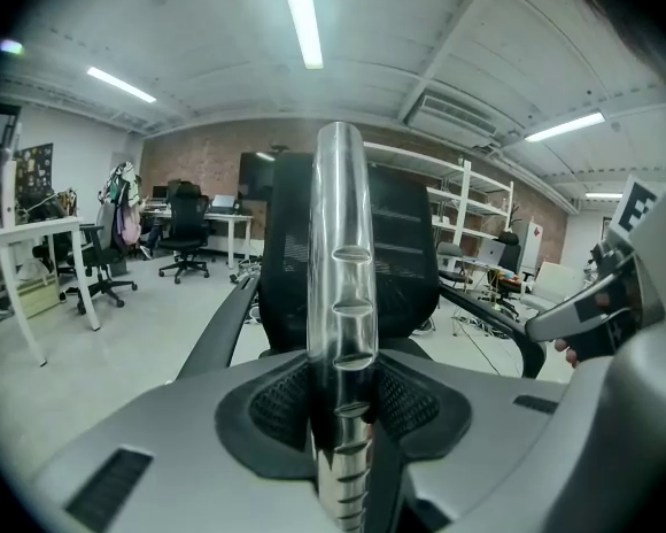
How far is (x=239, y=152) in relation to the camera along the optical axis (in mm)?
2693

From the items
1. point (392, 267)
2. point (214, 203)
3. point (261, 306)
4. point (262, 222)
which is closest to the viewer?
point (261, 306)

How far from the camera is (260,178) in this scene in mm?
2390

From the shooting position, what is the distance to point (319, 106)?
2440 millimetres

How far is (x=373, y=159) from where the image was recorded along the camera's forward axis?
2.478 m

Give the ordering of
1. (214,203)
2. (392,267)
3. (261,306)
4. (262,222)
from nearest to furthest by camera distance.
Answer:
1. (261,306)
2. (392,267)
3. (214,203)
4. (262,222)

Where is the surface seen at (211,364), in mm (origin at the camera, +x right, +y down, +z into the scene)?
(-124, 100, 145)

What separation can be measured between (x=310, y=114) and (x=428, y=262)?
336.5 centimetres

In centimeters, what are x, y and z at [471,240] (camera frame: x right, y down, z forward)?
(271.0, -51.1, 284.6)

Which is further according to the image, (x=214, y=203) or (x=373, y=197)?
(x=214, y=203)

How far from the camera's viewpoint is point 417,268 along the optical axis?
0.477 m

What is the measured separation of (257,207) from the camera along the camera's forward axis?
290.3 cm

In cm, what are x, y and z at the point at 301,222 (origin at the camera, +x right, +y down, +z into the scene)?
(-7.7, -10.7, 41.4)

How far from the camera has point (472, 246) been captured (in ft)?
9.427

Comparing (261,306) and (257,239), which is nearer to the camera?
(261,306)

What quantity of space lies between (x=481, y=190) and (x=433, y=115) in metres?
1.713

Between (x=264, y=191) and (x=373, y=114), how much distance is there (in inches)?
96.13

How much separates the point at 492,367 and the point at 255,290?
65.56 inches

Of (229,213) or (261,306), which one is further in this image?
(229,213)

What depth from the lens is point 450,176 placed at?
2396 mm

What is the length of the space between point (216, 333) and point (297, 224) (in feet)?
0.963

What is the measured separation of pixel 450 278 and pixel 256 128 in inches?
157.92

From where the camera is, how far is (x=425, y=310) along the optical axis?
48.3 cm
